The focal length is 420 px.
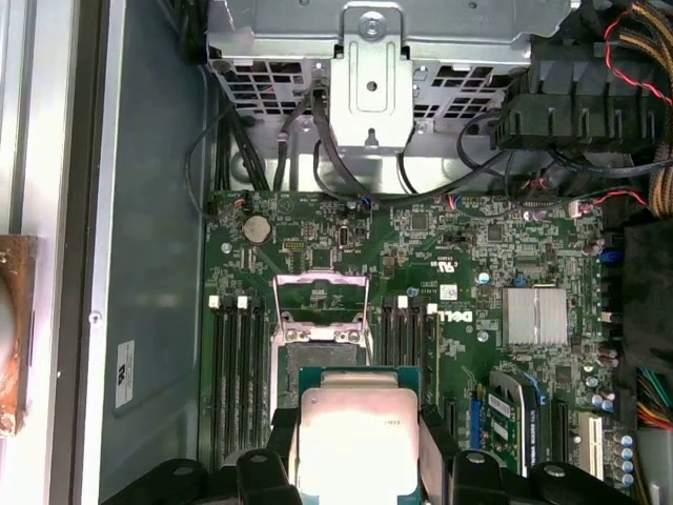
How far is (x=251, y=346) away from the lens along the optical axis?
31.0 centimetres

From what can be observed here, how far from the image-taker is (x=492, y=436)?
27.5 centimetres

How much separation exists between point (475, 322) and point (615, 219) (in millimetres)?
128

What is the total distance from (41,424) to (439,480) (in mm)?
345

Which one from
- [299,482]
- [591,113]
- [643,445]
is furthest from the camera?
[643,445]

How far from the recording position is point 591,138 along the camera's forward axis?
0.827 feet

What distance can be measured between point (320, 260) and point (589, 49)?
21.8 cm

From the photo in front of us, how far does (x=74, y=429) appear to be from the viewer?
0.530 ft

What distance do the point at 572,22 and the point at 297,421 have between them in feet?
0.86

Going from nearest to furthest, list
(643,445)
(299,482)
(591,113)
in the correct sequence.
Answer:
(299,482)
(591,113)
(643,445)

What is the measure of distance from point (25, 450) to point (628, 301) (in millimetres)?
466

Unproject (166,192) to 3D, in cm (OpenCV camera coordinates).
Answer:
(-10.0, -3.9, 24.9)

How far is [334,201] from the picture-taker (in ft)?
1.05

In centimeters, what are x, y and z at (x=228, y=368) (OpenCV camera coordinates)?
(-7.8, 8.2, 30.7)

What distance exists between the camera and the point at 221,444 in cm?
30.5

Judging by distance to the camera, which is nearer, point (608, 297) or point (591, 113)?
point (591, 113)

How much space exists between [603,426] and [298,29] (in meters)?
0.34

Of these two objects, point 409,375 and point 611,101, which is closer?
point 409,375

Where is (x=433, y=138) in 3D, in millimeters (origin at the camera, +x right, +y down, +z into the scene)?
(81, -96, 338)

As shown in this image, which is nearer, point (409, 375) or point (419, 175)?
point (409, 375)

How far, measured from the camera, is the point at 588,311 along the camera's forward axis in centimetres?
31.4

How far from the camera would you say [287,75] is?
0.27 m

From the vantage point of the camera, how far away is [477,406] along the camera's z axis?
0.30m
